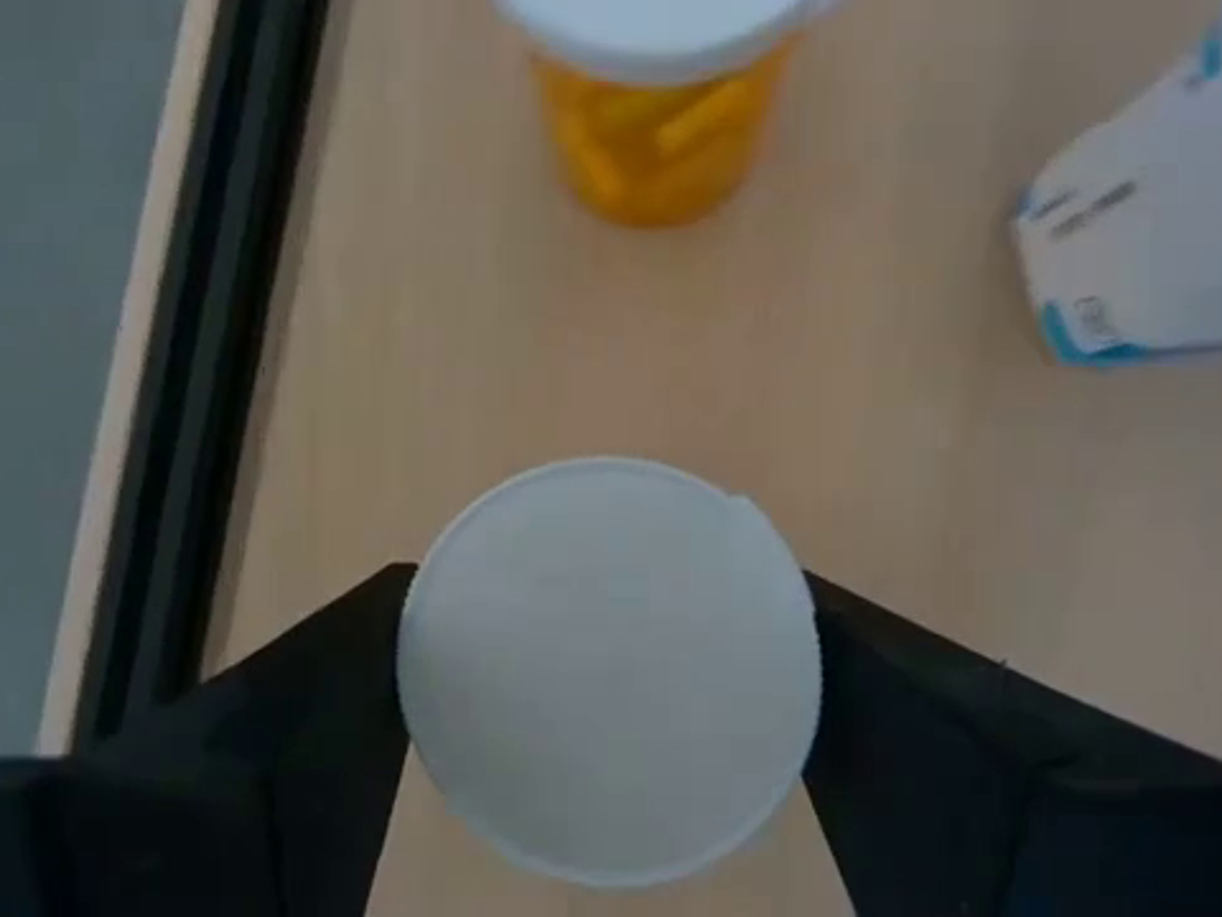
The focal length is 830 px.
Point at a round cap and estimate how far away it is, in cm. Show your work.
Location: (609, 650)
Edges: (398, 672), (818, 672)
Span in the image = 818 - 398 = 420 px
True span ≈ 4.3 cm
Distance = focal length * true span / span in the image = 830 * 4.3 / 420 = 8.5 cm
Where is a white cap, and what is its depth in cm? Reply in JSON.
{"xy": [642, 42], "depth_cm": 9.1}
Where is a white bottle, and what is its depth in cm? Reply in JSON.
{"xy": [1179, 215], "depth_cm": 10.4}
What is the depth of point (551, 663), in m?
0.085
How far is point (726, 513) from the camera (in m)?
0.085
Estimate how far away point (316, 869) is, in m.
0.067
